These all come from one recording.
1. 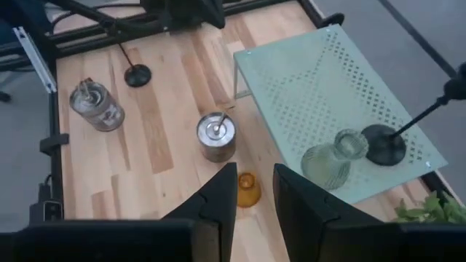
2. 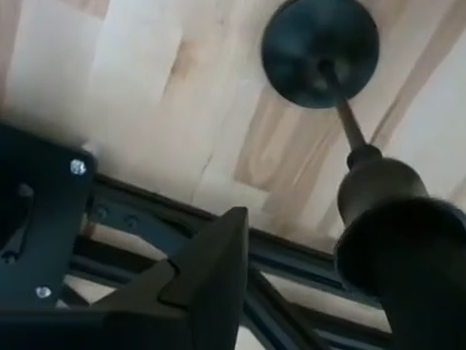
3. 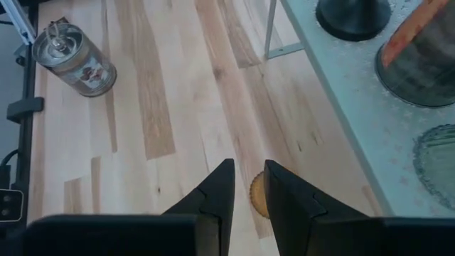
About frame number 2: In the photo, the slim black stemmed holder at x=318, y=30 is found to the right of the gripper.
